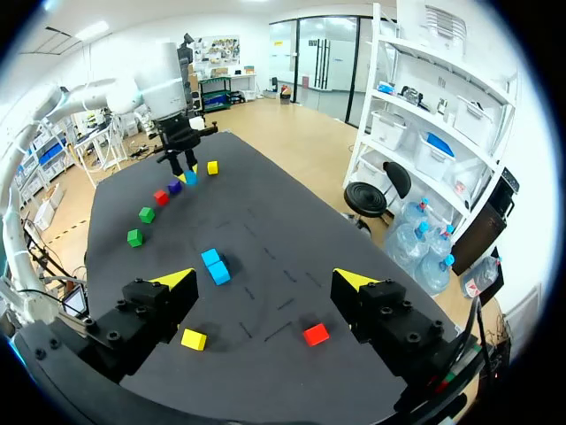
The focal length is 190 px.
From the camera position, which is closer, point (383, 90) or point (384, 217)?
point (383, 90)

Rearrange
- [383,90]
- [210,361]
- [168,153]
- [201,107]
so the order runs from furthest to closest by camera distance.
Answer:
1. [201,107]
2. [383,90]
3. [168,153]
4. [210,361]

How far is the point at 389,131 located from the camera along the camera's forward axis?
1082mm

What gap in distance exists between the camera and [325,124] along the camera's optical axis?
9.527 feet

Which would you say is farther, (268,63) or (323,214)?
(268,63)

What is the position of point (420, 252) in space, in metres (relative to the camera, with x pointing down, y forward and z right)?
(0.258, 0.772, 0.830)

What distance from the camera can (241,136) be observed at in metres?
2.453

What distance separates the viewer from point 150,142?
2509 mm

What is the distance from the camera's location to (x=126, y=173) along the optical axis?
593 millimetres

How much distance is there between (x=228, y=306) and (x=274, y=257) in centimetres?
13.9

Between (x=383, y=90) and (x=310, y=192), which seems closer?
(x=310, y=192)

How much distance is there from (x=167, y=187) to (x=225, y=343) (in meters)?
0.485

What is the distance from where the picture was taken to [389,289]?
6.7cm

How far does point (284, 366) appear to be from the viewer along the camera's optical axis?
0.221 meters

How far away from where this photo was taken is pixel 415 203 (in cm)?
99.0

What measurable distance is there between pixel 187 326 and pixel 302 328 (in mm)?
205

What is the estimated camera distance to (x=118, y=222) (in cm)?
41.8

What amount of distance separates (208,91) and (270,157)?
2771 millimetres

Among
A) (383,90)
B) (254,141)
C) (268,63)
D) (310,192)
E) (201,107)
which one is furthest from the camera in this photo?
(268,63)

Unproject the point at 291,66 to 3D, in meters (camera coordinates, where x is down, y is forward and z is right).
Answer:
(-3.006, 3.192, 0.431)

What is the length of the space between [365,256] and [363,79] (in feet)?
10.424

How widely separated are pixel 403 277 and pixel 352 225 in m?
0.190

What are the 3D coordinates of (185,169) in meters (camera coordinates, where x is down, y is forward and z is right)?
(-0.130, 0.601, -0.302)
